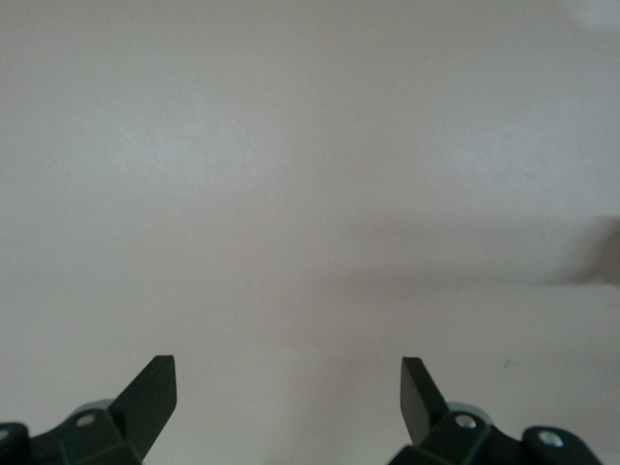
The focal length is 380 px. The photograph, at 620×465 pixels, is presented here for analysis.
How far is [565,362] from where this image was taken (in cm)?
67.9

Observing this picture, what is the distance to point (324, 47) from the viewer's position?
23.64 inches

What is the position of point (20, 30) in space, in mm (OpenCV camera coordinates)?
(-443, -310, 587)

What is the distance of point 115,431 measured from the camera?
110 mm

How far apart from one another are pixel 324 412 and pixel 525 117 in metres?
0.609

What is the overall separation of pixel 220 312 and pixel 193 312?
4.7 cm

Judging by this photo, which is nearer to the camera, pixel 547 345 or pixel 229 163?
pixel 229 163

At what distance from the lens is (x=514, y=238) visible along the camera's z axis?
648 mm

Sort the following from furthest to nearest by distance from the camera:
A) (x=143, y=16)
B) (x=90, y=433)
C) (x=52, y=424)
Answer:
(x=52, y=424) → (x=143, y=16) → (x=90, y=433)

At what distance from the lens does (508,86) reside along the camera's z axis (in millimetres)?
615

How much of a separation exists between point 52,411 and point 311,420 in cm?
45.7

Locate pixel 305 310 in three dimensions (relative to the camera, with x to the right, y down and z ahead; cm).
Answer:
(-0.7, 13.4, 65.6)

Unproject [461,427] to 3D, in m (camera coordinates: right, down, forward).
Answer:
(0.041, 0.053, 0.102)

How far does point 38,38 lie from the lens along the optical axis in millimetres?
589

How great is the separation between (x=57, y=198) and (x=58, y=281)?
5.48 inches

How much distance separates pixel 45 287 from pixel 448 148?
0.711 meters

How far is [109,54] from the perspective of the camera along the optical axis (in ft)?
1.951

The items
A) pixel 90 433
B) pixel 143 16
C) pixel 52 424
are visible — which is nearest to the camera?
pixel 90 433

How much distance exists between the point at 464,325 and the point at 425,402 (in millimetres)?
609

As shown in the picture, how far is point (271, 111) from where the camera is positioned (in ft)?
2.006

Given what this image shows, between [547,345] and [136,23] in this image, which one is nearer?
[136,23]

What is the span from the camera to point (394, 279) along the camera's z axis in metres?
0.652

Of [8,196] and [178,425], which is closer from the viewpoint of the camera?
[8,196]
